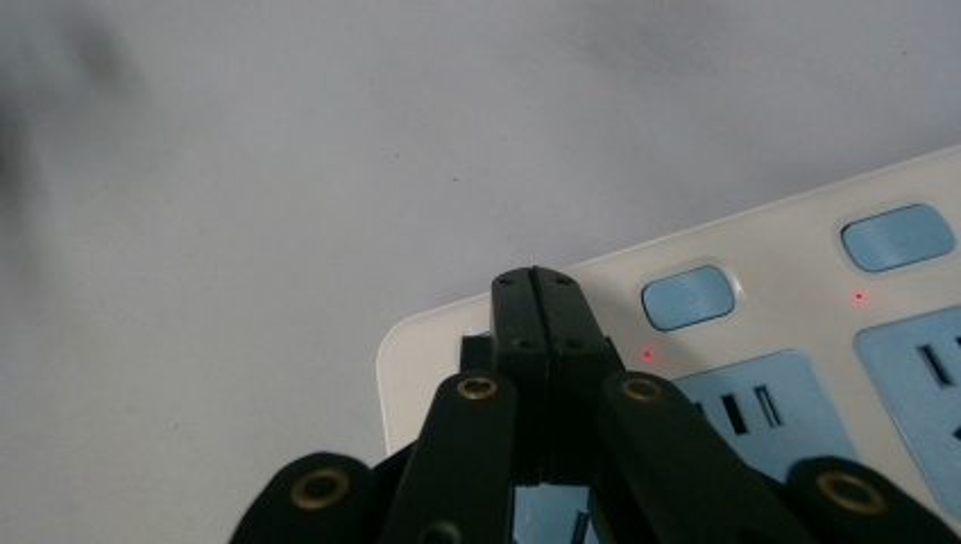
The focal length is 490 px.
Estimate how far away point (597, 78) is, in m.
0.164
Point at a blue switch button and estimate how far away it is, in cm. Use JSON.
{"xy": [687, 298], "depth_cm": 10.6}
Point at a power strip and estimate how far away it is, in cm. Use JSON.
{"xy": [792, 261], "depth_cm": 10.2}
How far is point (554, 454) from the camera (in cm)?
7.3
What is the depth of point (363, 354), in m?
0.155
